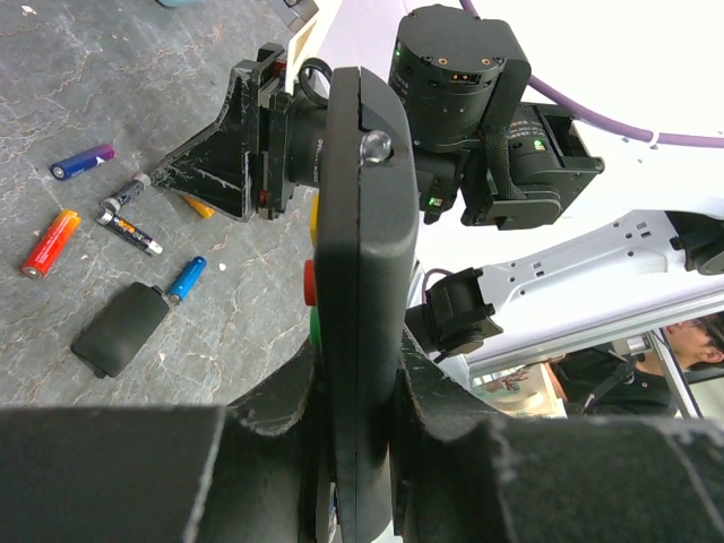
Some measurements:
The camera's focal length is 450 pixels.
Operator: Quick one: point (122, 235) nearer the lens than point (686, 178)? Return JSON.
Robot: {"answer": true}
Operator: Guess how far point (494, 270) is from the lens. Give it in cm. Return JSON.
Robot: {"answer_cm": 49.4}
Operator: How much farther away does point (641, 282) sit than point (117, 105)? Give it in cm. Return JSON.
Robot: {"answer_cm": 45.3}
Operator: Can you tell how far point (221, 227) is from the camera? Give it in cm. Return JSON.
Robot: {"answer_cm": 36.9}
